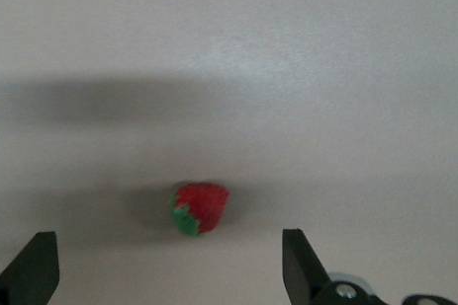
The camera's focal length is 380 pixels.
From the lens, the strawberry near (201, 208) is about 0.22 meters away.
